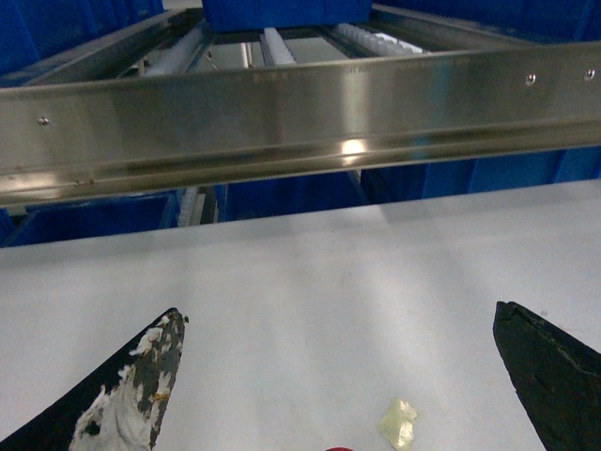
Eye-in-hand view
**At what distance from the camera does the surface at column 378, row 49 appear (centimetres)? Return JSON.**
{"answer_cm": 53.0}

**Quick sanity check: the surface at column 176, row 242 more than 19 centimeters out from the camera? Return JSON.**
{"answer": true}

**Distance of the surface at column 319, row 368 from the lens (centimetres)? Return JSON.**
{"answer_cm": 30.6}

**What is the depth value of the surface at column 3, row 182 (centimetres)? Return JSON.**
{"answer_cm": 32.6}

